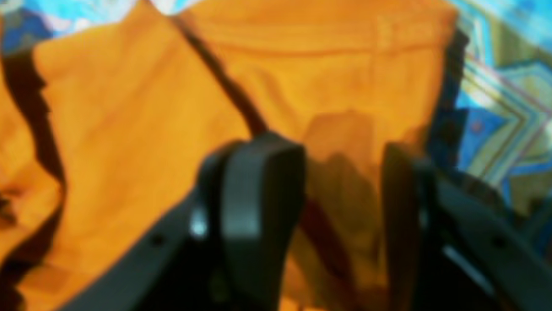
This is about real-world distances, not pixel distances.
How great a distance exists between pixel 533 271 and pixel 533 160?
0.097 metres

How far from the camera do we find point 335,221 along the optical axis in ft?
0.446

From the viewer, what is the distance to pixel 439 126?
0.163 metres

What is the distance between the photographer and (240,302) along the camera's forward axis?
0.090 m

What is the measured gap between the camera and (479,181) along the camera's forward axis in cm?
15.8

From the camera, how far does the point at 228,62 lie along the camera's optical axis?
0.161m

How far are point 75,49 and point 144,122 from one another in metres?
0.039

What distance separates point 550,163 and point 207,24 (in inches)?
5.02

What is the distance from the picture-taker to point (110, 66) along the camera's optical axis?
174 millimetres

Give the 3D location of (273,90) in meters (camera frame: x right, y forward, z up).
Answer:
(0.000, 0.156, 0.021)

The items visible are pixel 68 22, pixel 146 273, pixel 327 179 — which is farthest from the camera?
pixel 68 22

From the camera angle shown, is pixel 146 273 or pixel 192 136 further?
pixel 192 136

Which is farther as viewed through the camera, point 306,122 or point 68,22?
point 68,22

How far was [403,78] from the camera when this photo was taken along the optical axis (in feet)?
0.448

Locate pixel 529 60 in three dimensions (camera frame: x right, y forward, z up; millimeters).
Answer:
(86, 153, 32)

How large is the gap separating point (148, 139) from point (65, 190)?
0.113 feet

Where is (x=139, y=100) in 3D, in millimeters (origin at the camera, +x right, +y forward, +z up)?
(-47, 169, 18)

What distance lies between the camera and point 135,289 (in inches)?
2.86

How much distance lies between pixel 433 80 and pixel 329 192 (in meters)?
0.045

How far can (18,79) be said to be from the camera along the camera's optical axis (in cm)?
17.5

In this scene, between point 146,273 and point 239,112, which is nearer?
point 146,273

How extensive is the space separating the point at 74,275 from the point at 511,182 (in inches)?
6.30

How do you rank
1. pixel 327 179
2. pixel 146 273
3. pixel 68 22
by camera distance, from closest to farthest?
pixel 146 273, pixel 327 179, pixel 68 22
